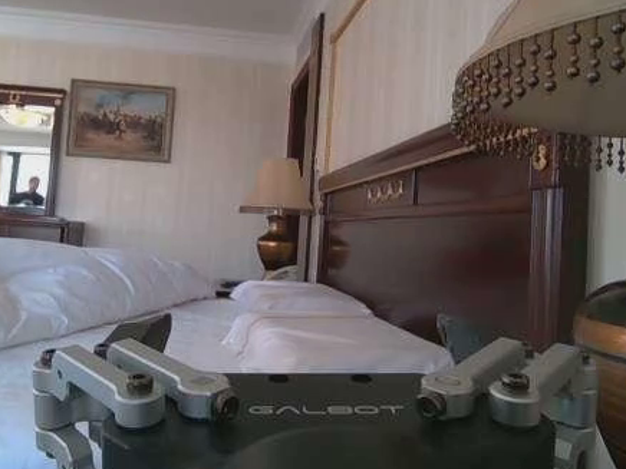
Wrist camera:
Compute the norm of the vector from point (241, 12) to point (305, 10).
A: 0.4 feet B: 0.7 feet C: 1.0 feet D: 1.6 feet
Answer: D: 1.6 feet
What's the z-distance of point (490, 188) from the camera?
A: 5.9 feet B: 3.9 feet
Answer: B: 3.9 feet
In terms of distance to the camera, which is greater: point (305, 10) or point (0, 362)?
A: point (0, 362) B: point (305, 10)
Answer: B: point (305, 10)
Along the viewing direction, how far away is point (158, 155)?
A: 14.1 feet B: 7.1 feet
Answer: A: 14.1 feet
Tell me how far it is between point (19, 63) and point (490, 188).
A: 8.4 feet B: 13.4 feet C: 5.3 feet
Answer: B: 13.4 feet
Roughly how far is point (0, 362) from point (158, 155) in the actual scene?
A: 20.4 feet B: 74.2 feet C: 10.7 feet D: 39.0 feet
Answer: C: 10.7 feet
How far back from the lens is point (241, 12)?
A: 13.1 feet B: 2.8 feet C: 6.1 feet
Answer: A: 13.1 feet
